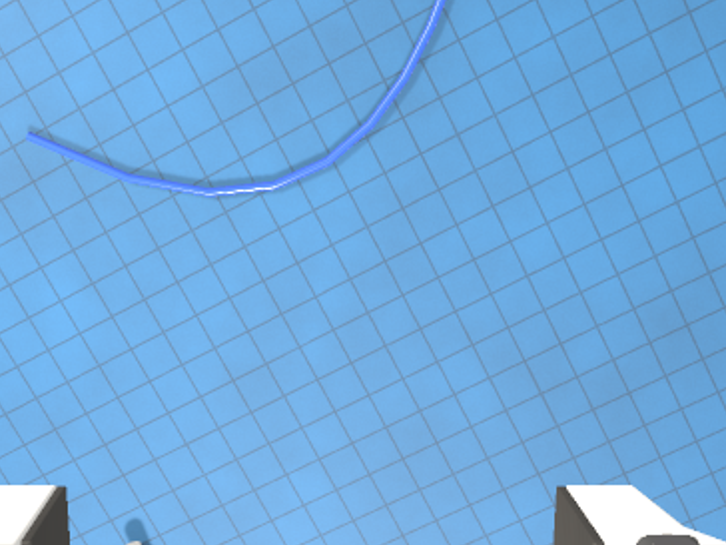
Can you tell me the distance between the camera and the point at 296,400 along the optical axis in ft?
1.057

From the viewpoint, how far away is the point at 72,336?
31.4 cm

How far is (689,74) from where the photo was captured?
305 mm

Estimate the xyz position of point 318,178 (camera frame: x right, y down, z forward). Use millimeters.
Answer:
(-16, -33, 307)

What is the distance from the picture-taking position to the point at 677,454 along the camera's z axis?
331mm

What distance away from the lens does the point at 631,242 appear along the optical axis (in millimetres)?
315

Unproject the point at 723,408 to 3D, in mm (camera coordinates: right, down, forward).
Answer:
(131, 50, 328)

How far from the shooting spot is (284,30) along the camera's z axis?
0.973ft

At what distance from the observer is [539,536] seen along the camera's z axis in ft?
1.101

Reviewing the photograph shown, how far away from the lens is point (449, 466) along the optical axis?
0.329 m

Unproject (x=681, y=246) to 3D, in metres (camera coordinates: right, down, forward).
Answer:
(0.111, -0.009, 0.316)

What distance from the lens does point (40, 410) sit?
31.9 centimetres
